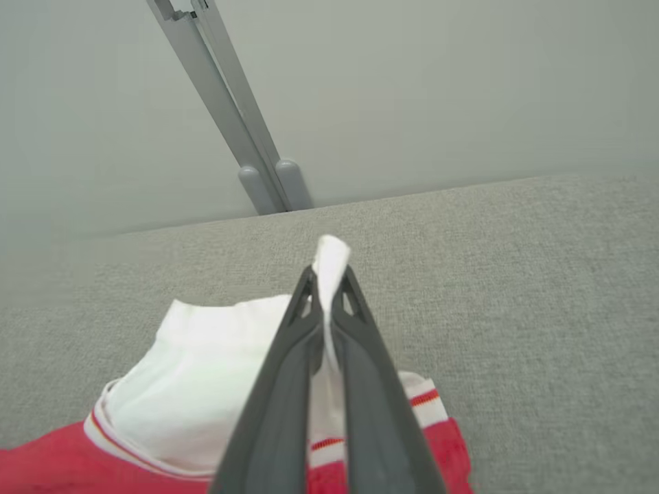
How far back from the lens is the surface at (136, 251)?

About 29.5cm.

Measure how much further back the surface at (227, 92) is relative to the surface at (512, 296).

The surface at (227, 92) is 28.1cm farther back.

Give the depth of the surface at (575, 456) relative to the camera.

Estimated at 14.2cm.

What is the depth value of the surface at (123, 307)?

Looks like 24.5cm.

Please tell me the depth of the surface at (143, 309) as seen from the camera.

I'd estimate 24.0cm.

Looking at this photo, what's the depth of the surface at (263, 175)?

Estimated at 58.9cm.

